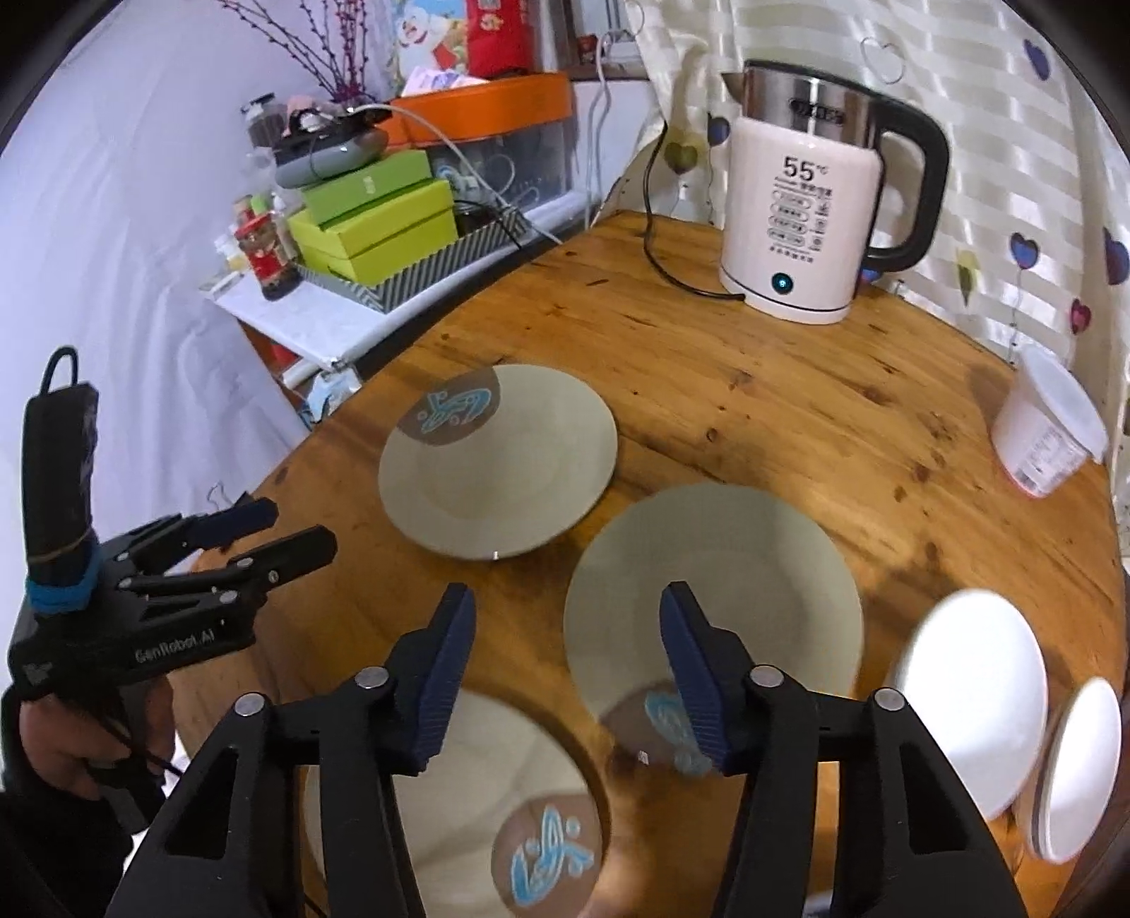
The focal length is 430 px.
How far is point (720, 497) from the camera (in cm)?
22.6
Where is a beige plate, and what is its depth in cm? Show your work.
Position in the image: (500, 457)
Opposite edges: (388, 516), (607, 407)
Apparent span = √((607 - 388)² + (516 - 407)²) = 245 px
True span ≈ 15.1 cm
Distance from the camera = focal length × true span / apparent span = 430 × 15.1 / 245 = 26.5 cm
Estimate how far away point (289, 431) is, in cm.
107.3
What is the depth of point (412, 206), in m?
0.401
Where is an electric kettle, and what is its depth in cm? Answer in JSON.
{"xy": [806, 164], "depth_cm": 22.9}
